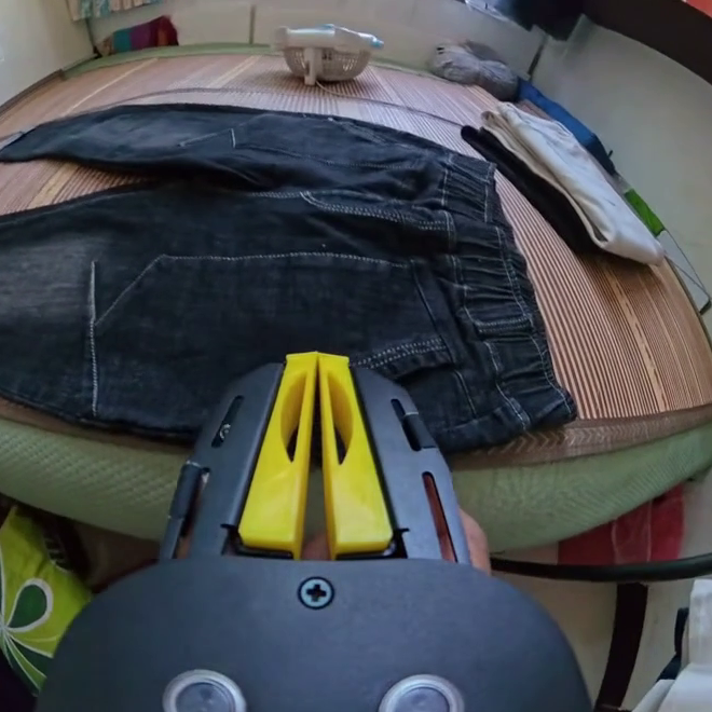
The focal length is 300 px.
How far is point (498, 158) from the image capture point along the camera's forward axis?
50.1 centimetres

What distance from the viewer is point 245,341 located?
0.222m

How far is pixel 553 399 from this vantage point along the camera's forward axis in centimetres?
24.0

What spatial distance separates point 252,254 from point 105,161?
313 mm

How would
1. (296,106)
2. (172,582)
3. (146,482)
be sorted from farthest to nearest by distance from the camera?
(296,106)
(146,482)
(172,582)

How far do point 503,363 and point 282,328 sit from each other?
7.43 inches

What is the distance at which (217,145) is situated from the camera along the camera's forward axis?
339mm

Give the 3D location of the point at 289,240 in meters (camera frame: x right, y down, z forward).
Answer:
(-0.061, -0.111, 0.272)

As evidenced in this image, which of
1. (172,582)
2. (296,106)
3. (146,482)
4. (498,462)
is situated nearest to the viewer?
(172,582)

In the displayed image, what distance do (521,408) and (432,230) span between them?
0.191 metres

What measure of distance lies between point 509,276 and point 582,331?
0.134 metres

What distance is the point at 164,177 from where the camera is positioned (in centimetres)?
29.0

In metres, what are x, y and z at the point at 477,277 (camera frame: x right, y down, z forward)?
(0.124, -0.078, 0.291)

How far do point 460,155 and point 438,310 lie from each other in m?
0.350

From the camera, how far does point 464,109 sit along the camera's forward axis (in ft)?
2.490

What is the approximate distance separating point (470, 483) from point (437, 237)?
23.3 centimetres

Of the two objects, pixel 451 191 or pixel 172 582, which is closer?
pixel 172 582

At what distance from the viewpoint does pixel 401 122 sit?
52.6cm

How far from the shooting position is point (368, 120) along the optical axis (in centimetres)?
49.8

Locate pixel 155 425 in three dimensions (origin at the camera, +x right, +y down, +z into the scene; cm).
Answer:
(-13.4, 4.8, 17.2)

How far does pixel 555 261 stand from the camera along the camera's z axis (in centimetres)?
38.2

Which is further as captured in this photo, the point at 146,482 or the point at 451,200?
the point at 451,200

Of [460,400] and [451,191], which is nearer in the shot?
[460,400]
